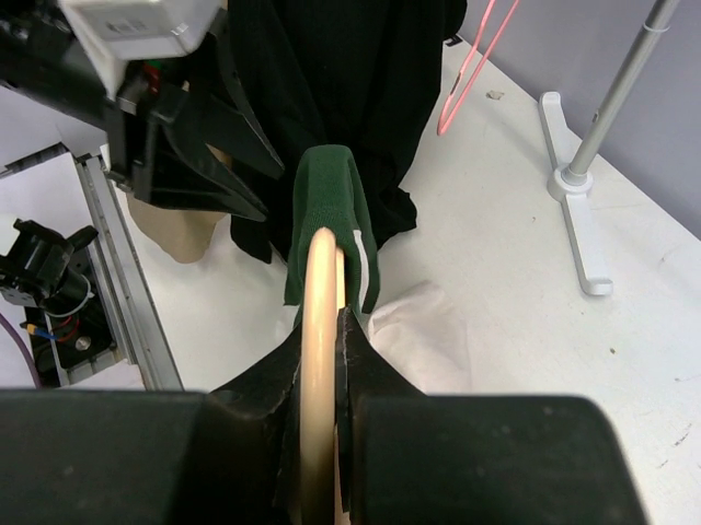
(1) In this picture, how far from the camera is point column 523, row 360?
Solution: 52.3 centimeters
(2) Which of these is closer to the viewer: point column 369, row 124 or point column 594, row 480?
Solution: point column 594, row 480
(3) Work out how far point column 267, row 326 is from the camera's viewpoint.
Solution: 56.4 centimeters
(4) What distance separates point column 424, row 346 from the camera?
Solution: 53.9 centimeters
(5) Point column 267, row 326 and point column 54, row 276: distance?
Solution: 25.8 centimeters
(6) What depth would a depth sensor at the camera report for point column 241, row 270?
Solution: 60.7 centimeters
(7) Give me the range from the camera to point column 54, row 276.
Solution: 50.1 centimeters
